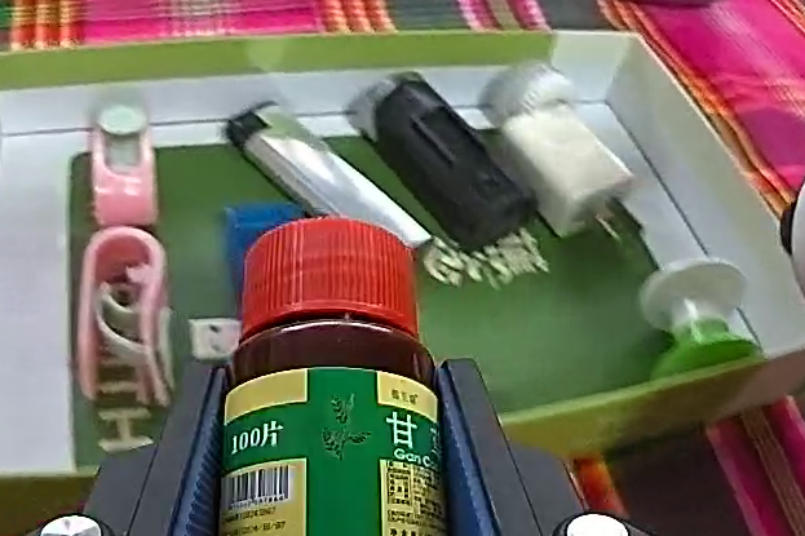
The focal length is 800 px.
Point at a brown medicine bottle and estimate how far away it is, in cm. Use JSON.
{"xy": [328, 451], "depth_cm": 9.4}
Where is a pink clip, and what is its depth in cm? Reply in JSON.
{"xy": [120, 311], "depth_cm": 19.7}
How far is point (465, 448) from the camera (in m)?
0.095
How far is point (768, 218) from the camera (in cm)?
22.4
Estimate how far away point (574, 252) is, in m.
0.250
